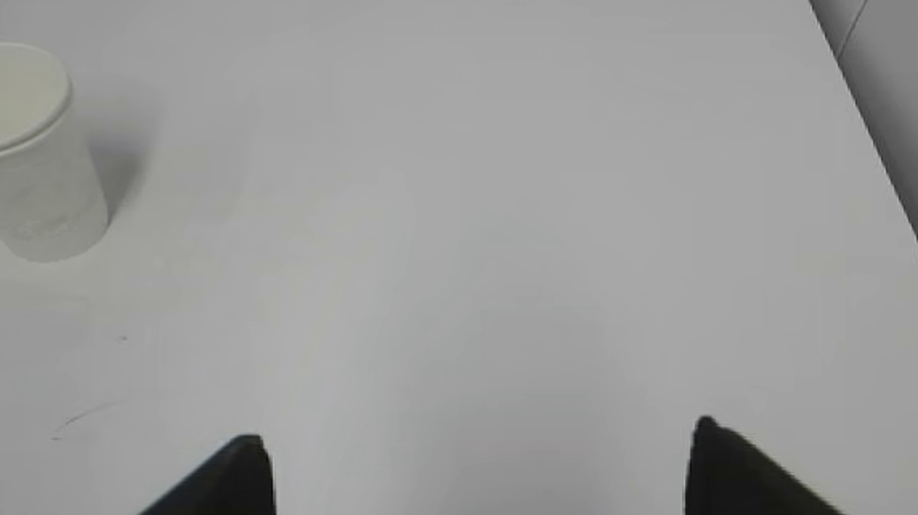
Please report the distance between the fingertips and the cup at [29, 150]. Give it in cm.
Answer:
Approx. 32.5 centimeters
